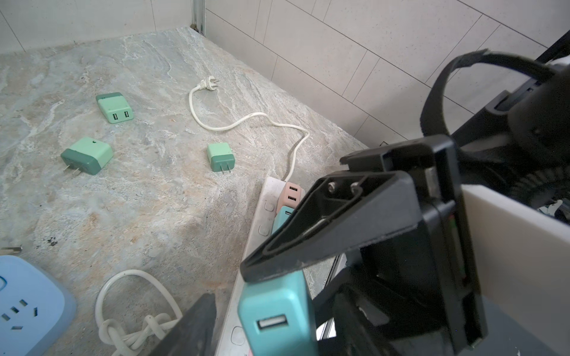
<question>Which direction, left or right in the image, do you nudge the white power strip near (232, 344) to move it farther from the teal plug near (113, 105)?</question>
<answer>right</answer>
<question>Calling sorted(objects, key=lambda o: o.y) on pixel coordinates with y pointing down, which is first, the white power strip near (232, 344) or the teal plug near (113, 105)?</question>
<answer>the teal plug</answer>
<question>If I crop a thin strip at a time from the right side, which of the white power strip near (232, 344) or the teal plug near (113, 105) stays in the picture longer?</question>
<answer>the teal plug</answer>
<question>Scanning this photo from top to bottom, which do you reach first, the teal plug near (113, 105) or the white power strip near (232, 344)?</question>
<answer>the teal plug</answer>
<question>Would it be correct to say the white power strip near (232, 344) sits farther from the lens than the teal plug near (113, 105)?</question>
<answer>no</answer>
